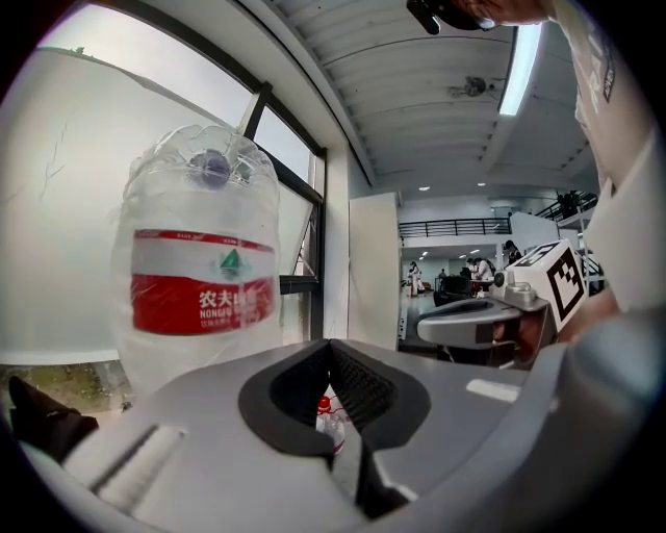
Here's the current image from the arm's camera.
Tell me which of the spot at pixel x=274, y=328 and the bottle at x=199, y=272 sits nearer to the lens.
Answer:
The bottle at x=199, y=272 is closer.
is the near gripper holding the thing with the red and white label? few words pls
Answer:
no, not holding it
What's the z-distance of the spot at pixel x=445, y=248 from the camera in metres?
Answer:
It's roughly 5.847 m from the lens.
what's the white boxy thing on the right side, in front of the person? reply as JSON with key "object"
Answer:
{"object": "white cube with a black-and-white square marker"}
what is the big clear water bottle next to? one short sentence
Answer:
The big water bottle is next to the window.
